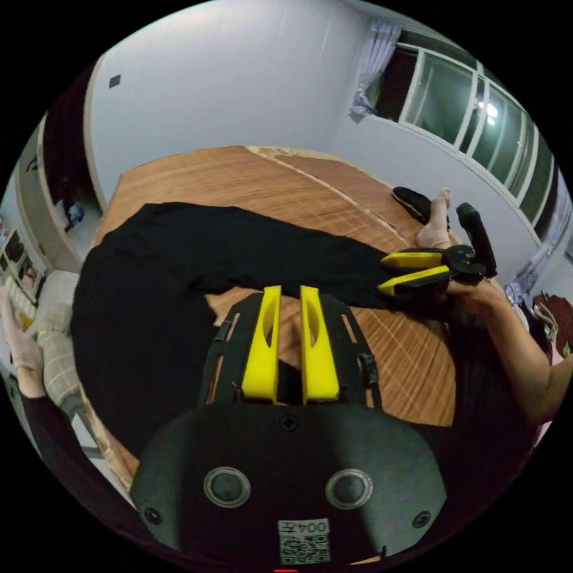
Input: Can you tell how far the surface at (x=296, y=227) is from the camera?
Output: Somewhere near 45.7 cm.
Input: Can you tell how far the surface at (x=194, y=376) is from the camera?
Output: Somewhere near 20.1 cm.
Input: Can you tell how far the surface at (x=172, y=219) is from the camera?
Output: Somewhere near 38.5 cm.
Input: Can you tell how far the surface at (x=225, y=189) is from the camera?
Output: Somewhere near 55.0 cm.
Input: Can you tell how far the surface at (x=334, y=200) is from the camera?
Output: Somewhere near 63.3 cm.
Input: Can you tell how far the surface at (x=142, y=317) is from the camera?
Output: Somewhere near 22.5 cm.
